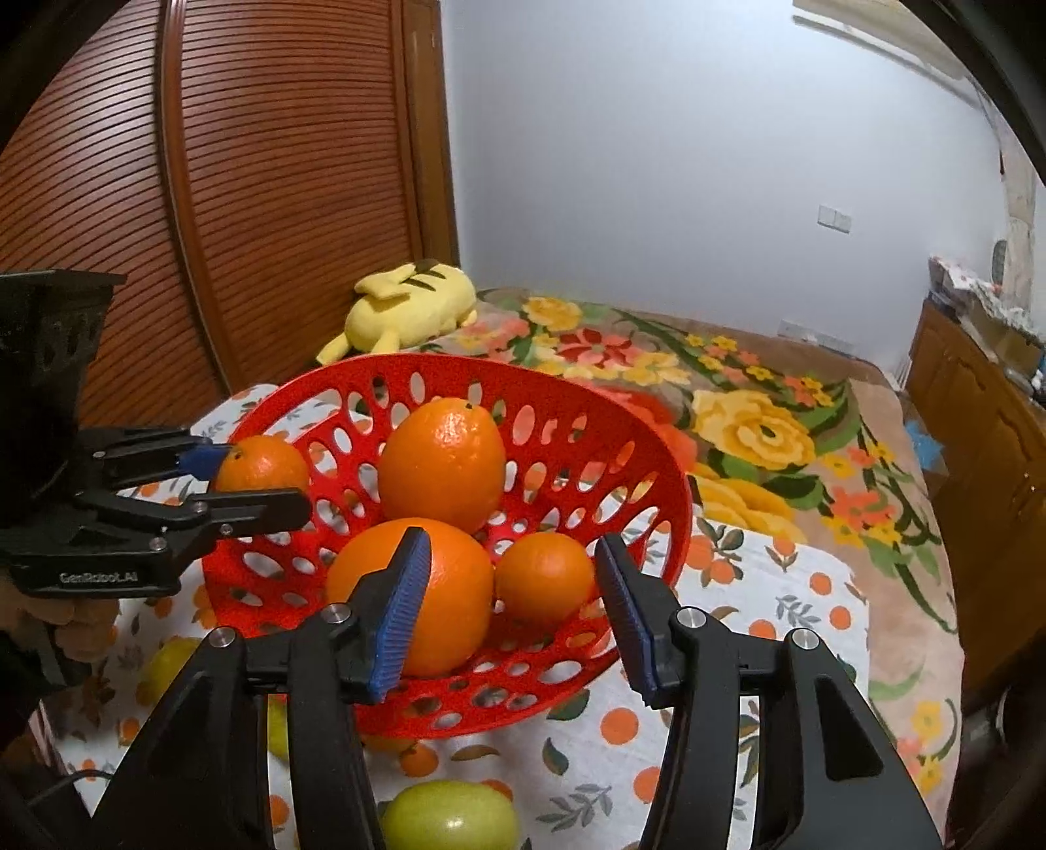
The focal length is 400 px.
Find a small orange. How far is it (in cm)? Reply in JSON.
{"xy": [441, 467], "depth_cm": 21.1}
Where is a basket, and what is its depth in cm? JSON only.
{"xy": [586, 470], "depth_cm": 24.7}
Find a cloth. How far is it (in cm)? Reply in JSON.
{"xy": [575, 768], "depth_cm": 14.7}
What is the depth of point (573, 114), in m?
1.46
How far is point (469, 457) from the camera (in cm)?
21.7
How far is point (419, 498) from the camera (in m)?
0.21
